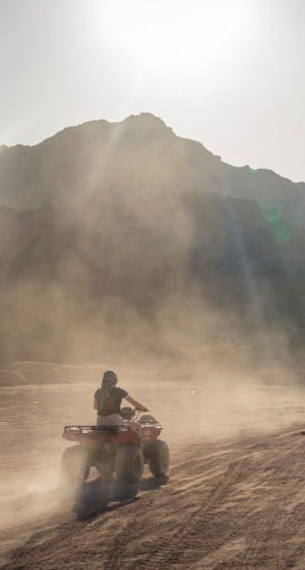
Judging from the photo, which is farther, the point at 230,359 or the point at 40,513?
the point at 230,359

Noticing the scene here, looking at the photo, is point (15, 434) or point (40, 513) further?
point (15, 434)

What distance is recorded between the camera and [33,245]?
7606 centimetres

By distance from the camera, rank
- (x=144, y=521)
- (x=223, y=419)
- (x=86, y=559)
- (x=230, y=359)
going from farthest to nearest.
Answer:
(x=230, y=359) → (x=223, y=419) → (x=144, y=521) → (x=86, y=559)

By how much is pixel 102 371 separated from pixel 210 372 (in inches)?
443

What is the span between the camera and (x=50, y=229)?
257 ft

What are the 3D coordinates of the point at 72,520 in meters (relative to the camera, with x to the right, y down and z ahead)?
(-0.92, 2.70, 7.19)

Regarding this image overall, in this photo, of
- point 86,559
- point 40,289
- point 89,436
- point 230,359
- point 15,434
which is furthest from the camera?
point 40,289

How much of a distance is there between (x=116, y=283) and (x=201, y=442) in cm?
5749

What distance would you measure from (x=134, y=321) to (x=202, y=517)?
192 ft

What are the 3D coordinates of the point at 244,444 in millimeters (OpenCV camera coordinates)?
(2220, 3819, 15039)

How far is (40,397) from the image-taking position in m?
28.2

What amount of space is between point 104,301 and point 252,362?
18951mm

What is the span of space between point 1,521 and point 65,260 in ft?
219

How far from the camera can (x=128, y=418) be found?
967 cm

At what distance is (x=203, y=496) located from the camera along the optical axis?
8.59 meters

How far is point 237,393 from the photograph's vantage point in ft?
124

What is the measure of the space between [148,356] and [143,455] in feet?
157

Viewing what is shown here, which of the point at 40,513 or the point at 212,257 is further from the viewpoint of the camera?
the point at 212,257

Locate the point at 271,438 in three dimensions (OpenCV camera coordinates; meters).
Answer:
(3.09, 4.00, 16.33)

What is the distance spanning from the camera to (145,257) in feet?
253

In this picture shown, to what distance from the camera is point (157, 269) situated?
75438mm

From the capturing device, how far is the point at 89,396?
97.9 ft
